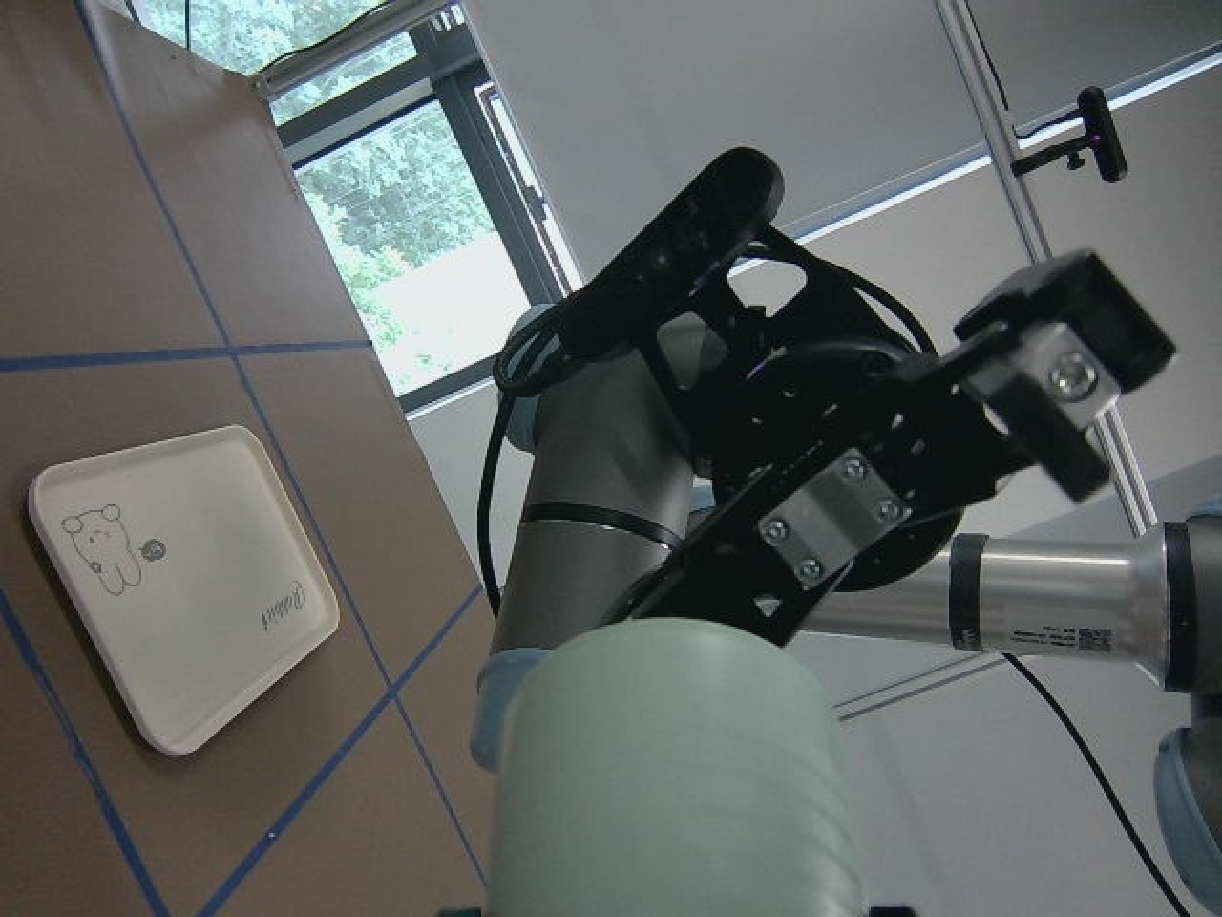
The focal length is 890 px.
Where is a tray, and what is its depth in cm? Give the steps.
Position in the image: (176, 543)
Endpoints: (130, 449), (255, 698)
Size in the image = √((255 - 130)² + (698 - 449)²) = 279 px
Actual size ≈ 22.6 cm
Depth = focal length · actual size / size in the image = 890 · 22.6 / 279 = 72.1 cm
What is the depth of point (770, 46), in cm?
230.1
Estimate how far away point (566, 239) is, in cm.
248.1
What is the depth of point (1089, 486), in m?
0.169
